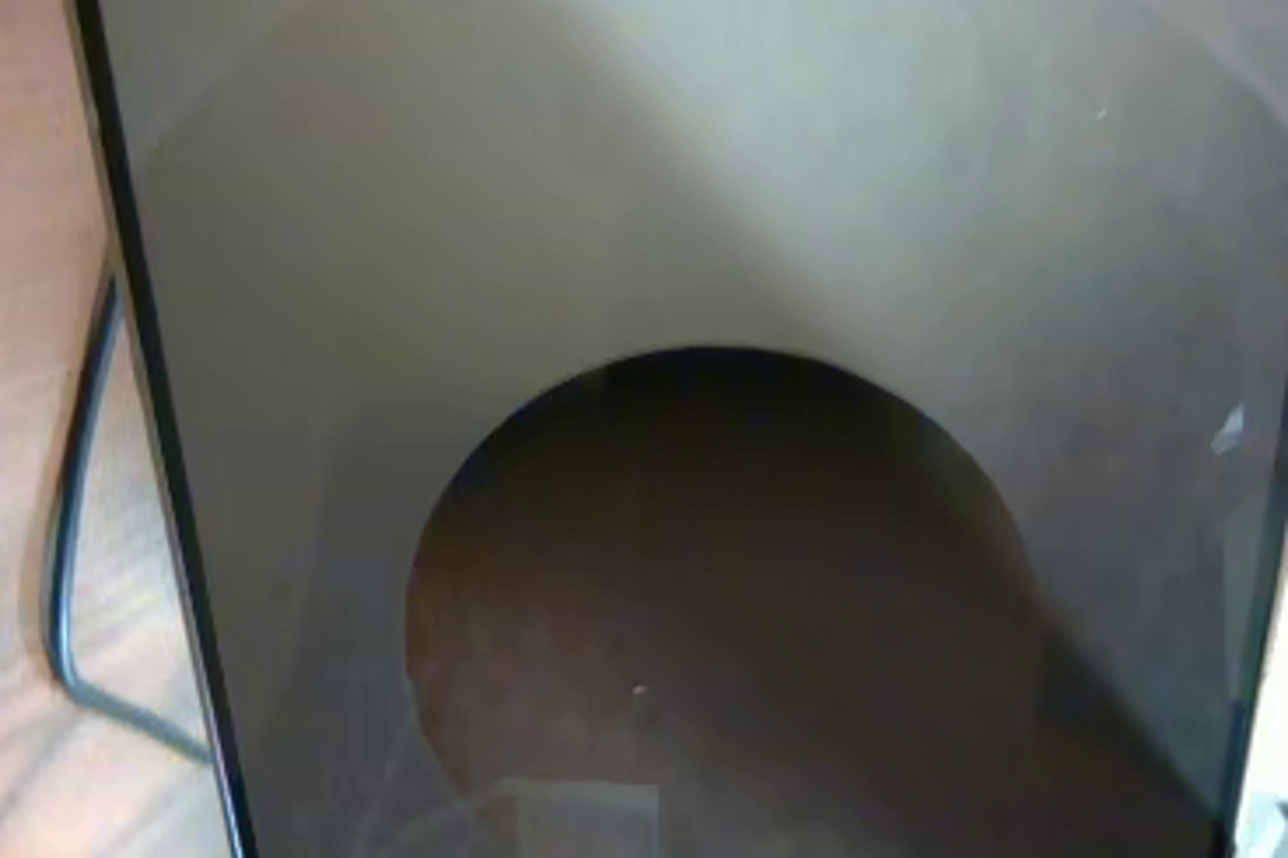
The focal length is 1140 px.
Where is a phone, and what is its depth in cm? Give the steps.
Pixel: (733, 260)
Endpoints: (180, 551), (1282, 551)
Span in pixels = 1282 - 180 = 1102 px
Physical span ≈ 7.5 cm
Depth = focal length × physical span / span in pixels = 1140 × 7.5 / 1102 = 7.8 cm
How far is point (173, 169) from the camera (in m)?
0.070
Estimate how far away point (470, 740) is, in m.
0.084
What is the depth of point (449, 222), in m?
0.071
